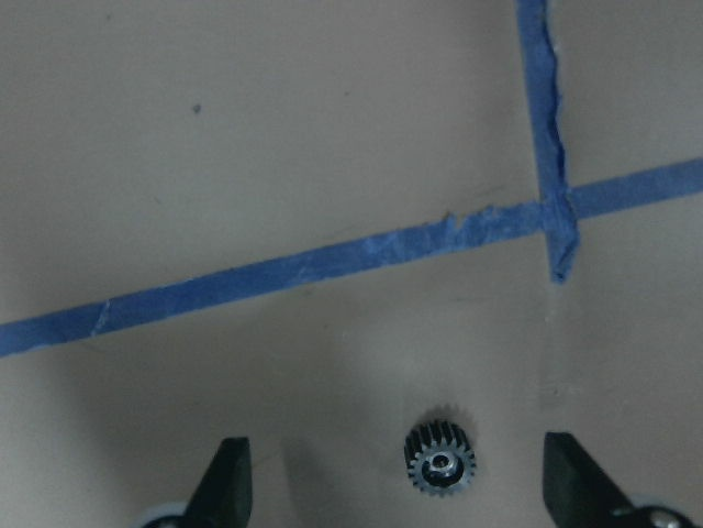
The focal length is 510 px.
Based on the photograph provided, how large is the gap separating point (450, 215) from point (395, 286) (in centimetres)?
2.7

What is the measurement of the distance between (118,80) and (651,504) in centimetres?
21.6

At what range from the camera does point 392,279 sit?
0.153m

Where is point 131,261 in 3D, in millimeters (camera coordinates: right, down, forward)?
(-66, -1, 150)

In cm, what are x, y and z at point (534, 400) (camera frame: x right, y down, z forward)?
(5.8, 4.4, 16.5)

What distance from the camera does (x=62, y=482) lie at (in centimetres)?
17.0

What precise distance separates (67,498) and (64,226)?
3.71 inches

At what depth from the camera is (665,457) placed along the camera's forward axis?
17.2 centimetres

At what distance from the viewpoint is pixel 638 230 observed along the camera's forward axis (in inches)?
5.94

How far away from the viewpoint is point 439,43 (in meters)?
0.136

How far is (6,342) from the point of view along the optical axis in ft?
0.512

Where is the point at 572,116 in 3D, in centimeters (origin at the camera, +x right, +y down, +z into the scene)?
(6.1, -4.2, 14.2)

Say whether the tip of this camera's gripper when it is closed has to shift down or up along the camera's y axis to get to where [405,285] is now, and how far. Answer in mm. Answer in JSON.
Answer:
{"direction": "up", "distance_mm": 52}

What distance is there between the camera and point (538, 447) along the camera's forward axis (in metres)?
0.170

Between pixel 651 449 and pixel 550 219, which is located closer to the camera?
pixel 550 219

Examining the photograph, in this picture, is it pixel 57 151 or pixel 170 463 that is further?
pixel 170 463

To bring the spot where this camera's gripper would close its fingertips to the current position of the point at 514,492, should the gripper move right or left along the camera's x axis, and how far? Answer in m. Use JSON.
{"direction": "right", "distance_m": 0.042}

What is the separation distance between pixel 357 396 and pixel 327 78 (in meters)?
0.096

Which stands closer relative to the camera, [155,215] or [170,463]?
[155,215]

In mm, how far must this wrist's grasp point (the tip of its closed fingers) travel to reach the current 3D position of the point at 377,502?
27

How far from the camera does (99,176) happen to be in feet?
0.471

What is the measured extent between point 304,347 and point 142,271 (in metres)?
0.053

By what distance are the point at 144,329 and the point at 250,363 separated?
1.33 inches

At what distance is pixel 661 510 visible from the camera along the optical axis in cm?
10.3

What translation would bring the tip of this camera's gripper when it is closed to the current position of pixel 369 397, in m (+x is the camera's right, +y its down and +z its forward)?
(-0.008, -0.015, 0.003)
